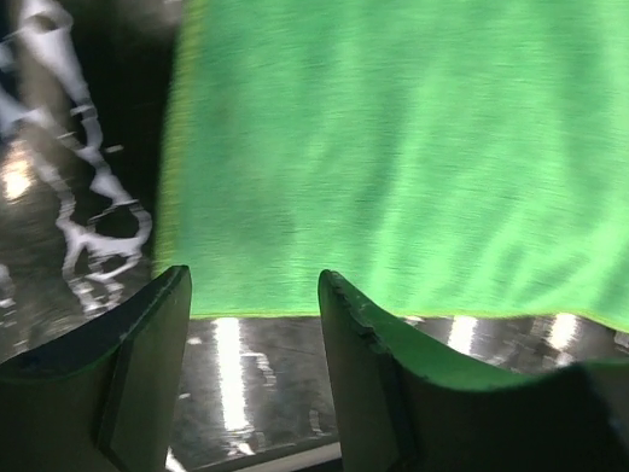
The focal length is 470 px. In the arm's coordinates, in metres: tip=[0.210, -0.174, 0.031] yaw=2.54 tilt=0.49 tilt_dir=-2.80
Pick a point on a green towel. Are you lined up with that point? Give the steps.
Green towel: at (407, 115)
Spot straight below the gripper: (235, 248)
Gap right in the image ≈ 0.061 m
Gap up in the image ≈ 0.045 m
Image right, in the arm's axes = (cos(yaw), sin(yaw)) = (cos(2.54), sin(2.54)) = (-0.824, 0.566)
Image up, in the arm's axes = (-sin(yaw), cos(yaw)) = (-0.566, -0.824)
Move = gap right * image right + gap up * image up = 0.061 * (-0.824, 0.566) + 0.045 * (-0.566, -0.824) = (-0.076, -0.003) m
Goal = tip + move = (0.210, -0.174) + (-0.076, -0.003) = (0.134, -0.177) m
Distance to move = sqrt((-0.076)^2 + (-0.003)^2) = 0.076 m
Lined up (within 0.02 m)? 0.076 >= 0.02, so no
